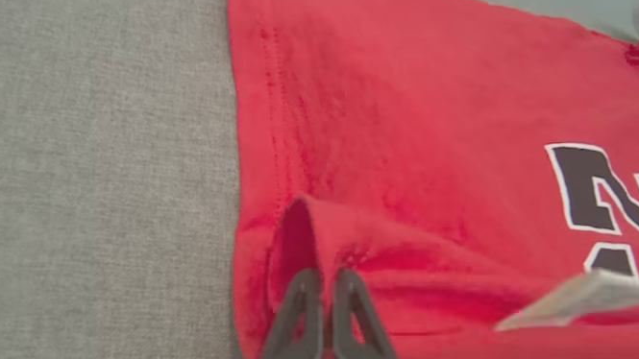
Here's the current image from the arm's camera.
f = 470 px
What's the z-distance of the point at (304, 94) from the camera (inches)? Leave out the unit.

7.1

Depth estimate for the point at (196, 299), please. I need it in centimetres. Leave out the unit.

13.2

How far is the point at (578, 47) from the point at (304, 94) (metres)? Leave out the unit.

0.192

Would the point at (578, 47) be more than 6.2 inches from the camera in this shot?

Yes.

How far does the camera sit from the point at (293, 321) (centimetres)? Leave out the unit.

8.7

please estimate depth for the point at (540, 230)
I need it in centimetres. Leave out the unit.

17.9

